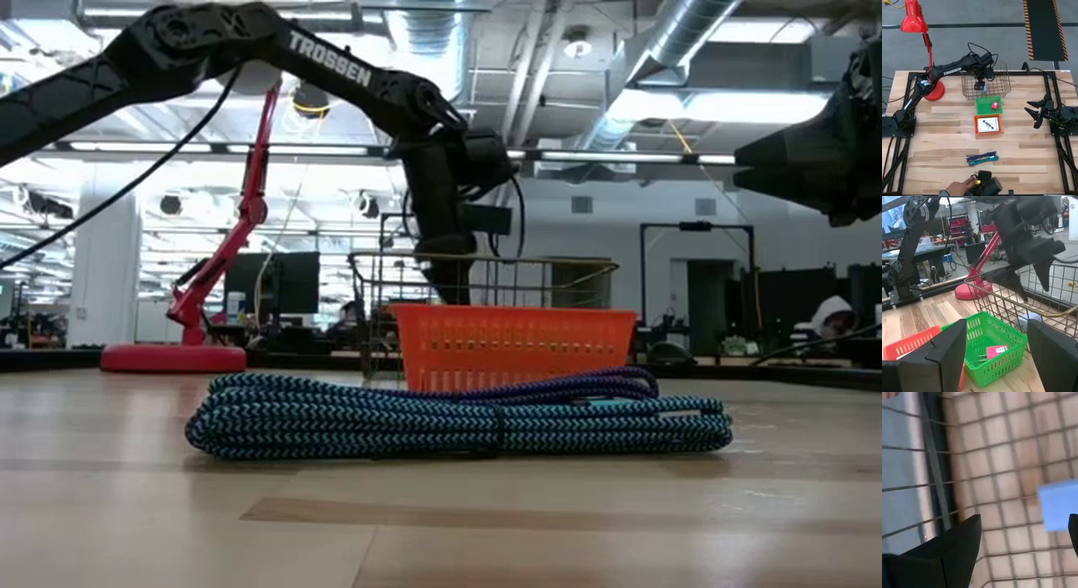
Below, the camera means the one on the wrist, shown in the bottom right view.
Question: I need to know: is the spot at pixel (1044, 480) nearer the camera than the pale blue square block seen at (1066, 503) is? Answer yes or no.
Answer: no

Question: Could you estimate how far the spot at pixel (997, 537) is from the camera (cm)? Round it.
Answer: roughly 19 cm

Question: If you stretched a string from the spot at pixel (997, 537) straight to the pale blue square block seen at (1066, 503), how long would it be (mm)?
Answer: roughly 84 mm

